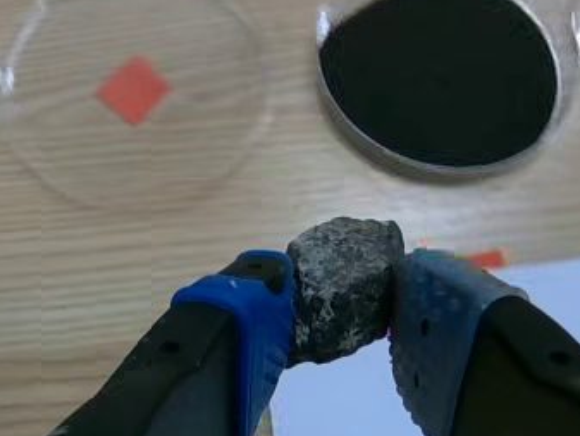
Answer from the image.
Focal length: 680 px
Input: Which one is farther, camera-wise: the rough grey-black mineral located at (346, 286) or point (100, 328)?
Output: Point (100, 328).
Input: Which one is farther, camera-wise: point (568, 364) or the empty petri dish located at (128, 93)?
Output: The empty petri dish located at (128, 93).
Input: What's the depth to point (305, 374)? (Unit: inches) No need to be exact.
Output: 8 inches.
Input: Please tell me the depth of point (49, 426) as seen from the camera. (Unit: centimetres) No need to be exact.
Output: 19 centimetres.
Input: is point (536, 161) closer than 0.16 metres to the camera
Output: Nope.
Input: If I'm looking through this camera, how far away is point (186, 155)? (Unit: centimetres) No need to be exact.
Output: 22 centimetres.
